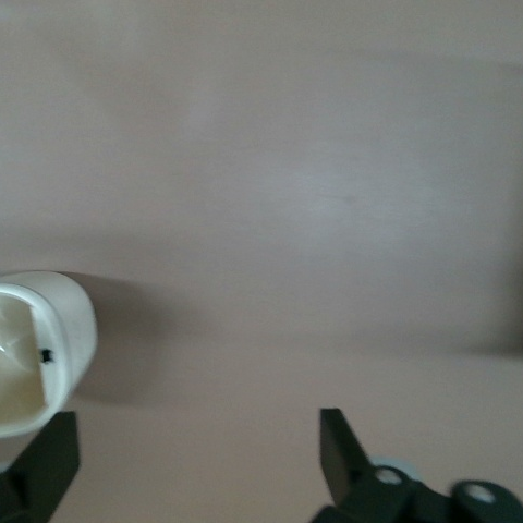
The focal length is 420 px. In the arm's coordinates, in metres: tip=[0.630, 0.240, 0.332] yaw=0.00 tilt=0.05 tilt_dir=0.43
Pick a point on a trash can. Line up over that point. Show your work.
Trash can: at (2, 354)
Going straight down, the gripper lands at: (210, 277)
Error right in the image ≈ -0.211 m
Error up in the image ≈ -0.065 m
Image right, in the arm's axes = (cos(yaw), sin(yaw)) = (cos(0.00), sin(0.00)) = (1.000, 0.000)
Image up, in the arm's axes = (-sin(yaw), cos(yaw)) = (0.000, 1.000)
Move = error right * image right + error up * image up = -0.211 * (1.000, 0.000) + (-0.065) * (0.000, 1.000) = (-0.211, -0.065) m
New position = tip + move = (0.630, 0.240) + (-0.211, -0.065) = (0.419, 0.175) m
Length of the move = sqrt((-0.211)^2 + (-0.065)^2) = 0.221 m
Already lined up (within 0.02 m)? 0.221 >= 0.02, so no
